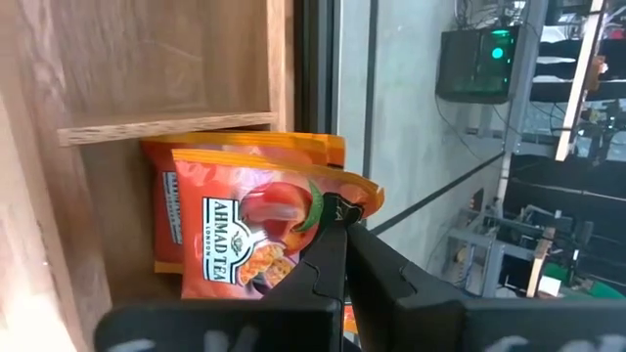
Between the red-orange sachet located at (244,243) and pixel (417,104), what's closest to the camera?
the red-orange sachet located at (244,243)
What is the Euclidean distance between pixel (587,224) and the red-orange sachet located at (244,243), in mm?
4241 millimeters
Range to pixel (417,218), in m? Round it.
2.59 meters
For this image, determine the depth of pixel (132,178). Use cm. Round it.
12 centimeters
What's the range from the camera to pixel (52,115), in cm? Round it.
7 centimeters
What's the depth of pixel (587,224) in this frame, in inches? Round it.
127 inches
